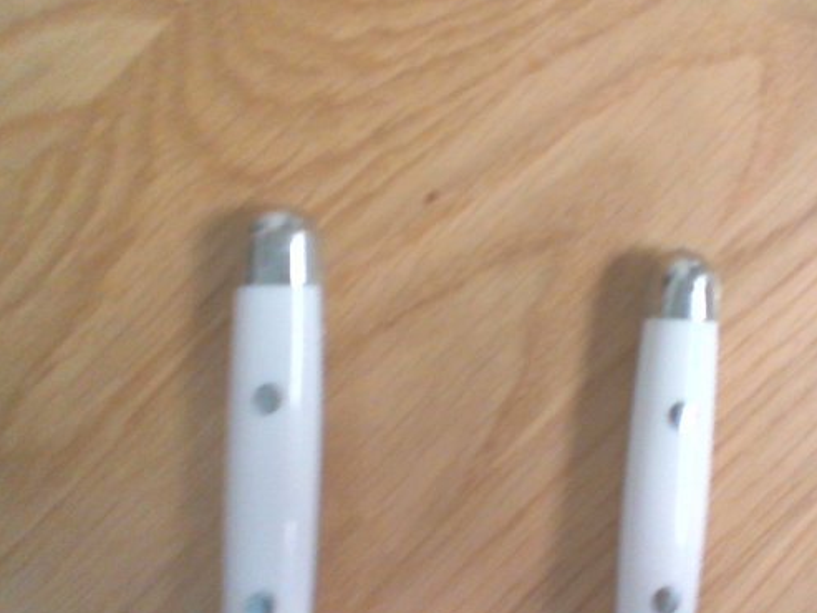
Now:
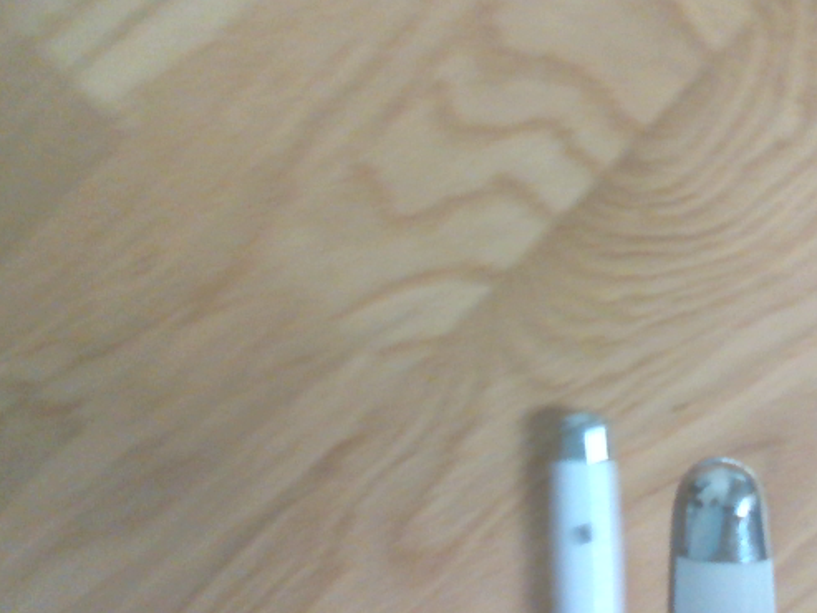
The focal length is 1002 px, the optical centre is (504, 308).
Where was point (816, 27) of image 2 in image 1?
out of view
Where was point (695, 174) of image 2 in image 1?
out of view
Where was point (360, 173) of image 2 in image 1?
out of view
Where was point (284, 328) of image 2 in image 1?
out of view
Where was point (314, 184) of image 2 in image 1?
out of view
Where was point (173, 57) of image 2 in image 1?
out of view
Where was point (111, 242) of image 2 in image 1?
out of view
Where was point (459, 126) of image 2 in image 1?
out of view
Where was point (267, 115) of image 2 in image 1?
out of view
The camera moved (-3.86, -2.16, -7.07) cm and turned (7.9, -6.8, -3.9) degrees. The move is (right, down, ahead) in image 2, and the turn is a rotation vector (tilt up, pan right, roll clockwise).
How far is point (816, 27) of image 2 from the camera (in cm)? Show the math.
Same point in image 1: out of view, so can't triangulate
Depth by eye ≈ 28.6 cm
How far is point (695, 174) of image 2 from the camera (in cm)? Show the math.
Same point in image 1: out of view, so can't triangulate
Depth by eye ≈ 28.3 cm
